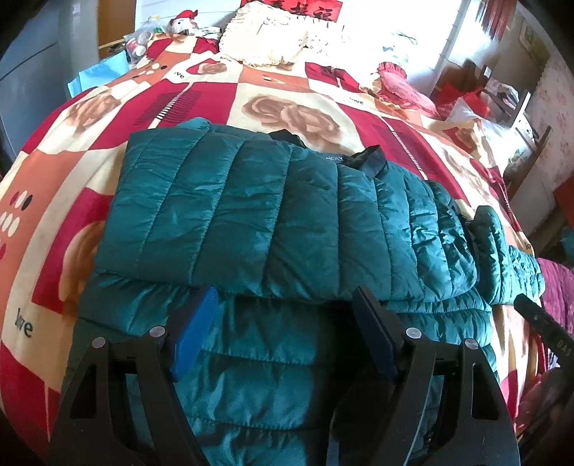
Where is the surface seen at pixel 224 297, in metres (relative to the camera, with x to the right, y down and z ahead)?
(-0.042, 0.044, 0.148)

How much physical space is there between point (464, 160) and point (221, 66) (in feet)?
2.803

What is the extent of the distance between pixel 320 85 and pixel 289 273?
0.786m

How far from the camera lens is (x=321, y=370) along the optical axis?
128 millimetres

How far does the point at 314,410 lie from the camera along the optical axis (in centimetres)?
11.0

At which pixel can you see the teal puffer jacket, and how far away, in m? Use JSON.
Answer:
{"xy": [287, 222], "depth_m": 0.165}

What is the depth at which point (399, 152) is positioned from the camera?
399mm

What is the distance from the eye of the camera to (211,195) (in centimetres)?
16.7

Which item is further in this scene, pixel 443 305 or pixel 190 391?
pixel 443 305

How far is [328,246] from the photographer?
16.0 centimetres

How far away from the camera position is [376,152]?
0.283m

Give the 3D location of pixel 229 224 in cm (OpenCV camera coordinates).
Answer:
(-4.0, -0.7, 15.8)

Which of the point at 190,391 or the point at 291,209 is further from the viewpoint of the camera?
the point at 291,209

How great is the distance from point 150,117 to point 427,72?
4.385 ft

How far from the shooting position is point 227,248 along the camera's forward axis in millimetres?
151

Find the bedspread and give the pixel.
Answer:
[89,118]

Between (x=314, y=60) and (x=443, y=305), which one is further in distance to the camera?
(x=314, y=60)

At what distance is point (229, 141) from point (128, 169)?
0.104 meters

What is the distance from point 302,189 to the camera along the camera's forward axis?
183 mm
